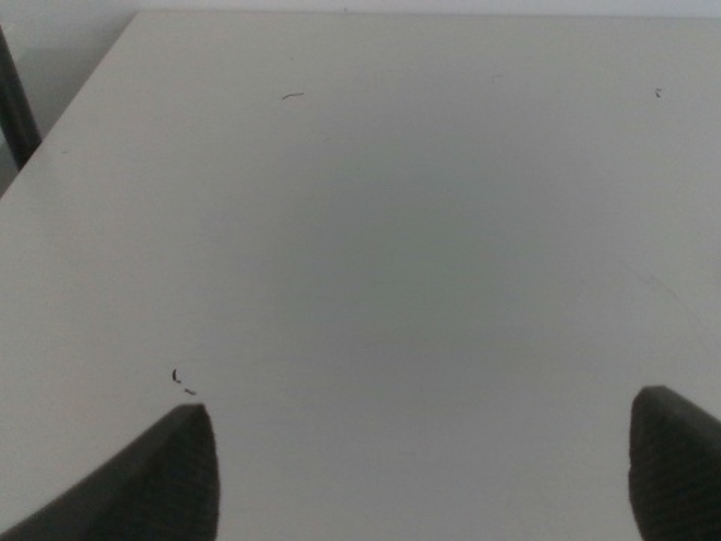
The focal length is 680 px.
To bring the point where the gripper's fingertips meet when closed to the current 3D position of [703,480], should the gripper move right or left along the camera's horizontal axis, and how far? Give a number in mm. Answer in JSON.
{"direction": "right", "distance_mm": 35}

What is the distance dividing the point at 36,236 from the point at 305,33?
0.968 ft

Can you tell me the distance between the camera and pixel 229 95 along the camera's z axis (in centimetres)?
47.9

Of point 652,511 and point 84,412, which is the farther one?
point 84,412

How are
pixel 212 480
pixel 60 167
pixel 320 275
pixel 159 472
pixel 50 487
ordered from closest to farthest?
pixel 159 472
pixel 212 480
pixel 50 487
pixel 320 275
pixel 60 167

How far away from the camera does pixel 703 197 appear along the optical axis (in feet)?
1.217

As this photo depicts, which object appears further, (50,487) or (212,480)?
(50,487)

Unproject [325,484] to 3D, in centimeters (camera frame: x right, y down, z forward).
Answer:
(-1.2, 7.6, 24.5)

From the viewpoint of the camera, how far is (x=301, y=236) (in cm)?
35.4

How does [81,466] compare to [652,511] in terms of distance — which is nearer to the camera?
[652,511]

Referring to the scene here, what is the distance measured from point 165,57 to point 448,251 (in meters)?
0.308

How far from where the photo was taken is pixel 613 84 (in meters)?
0.481

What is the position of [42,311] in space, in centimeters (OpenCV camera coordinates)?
(-14.2, 1.9, 31.8)

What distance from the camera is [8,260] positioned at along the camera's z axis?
13.62 inches

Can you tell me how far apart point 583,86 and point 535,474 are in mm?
327

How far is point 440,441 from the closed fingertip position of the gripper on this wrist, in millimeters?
143

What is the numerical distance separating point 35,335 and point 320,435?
0.138m

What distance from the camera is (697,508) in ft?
0.303

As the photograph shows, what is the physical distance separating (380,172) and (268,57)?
0.186 metres

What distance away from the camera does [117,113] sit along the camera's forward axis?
461mm

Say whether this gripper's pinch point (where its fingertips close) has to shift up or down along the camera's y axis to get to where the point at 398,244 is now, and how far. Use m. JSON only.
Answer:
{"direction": "up", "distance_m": 0.045}

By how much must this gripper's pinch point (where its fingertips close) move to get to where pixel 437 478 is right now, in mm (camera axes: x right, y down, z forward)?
(16, 44, 125)

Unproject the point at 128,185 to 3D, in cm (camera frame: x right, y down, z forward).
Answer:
(-13.0, -4.8, 39.4)

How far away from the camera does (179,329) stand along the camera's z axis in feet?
1.005

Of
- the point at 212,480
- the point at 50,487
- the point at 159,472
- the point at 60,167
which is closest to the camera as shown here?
the point at 159,472

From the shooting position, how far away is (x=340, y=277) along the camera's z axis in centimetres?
33.0

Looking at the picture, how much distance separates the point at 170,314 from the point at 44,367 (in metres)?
0.054
